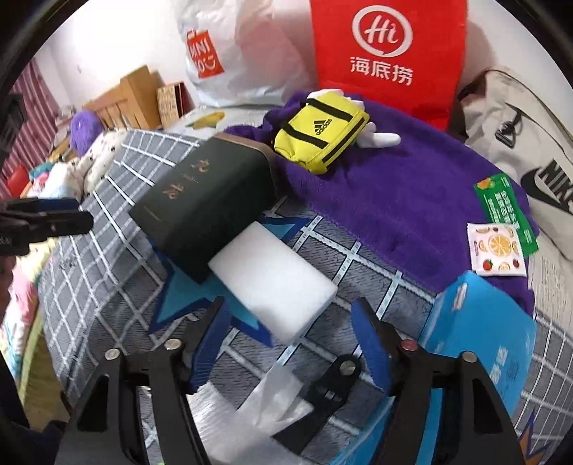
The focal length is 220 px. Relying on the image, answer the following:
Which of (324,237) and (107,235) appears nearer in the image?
(324,237)

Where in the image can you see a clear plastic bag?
(272, 401)

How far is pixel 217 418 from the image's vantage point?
0.363 feet

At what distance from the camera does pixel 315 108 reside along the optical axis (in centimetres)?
22.7

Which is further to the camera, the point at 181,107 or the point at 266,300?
the point at 181,107

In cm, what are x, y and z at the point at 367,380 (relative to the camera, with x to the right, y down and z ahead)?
(5.7, 10.3, 12.2)

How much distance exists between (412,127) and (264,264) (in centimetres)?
27.6

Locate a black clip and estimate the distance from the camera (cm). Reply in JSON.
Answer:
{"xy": [333, 380], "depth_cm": 12.4}

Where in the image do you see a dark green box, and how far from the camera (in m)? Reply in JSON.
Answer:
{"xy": [207, 200], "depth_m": 0.151}

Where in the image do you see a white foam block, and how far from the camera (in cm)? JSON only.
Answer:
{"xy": [272, 283], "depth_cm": 13.9}

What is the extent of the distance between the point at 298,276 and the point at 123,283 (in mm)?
182

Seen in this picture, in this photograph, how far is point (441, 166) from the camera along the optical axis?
22.7 cm

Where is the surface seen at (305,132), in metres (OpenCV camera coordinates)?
(0.020, -0.110, 0.225)

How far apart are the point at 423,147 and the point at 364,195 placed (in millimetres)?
144

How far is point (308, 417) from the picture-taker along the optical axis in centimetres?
11.1

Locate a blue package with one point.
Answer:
[484, 333]

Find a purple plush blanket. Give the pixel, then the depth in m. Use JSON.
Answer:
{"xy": [387, 193], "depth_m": 0.205}

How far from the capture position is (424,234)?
0.175m

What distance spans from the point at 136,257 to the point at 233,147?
0.504ft

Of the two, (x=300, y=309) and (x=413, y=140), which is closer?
(x=300, y=309)

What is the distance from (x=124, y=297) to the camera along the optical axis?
17.3cm

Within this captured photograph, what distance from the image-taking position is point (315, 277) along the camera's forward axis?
0.139 meters

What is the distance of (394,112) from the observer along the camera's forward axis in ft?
0.846
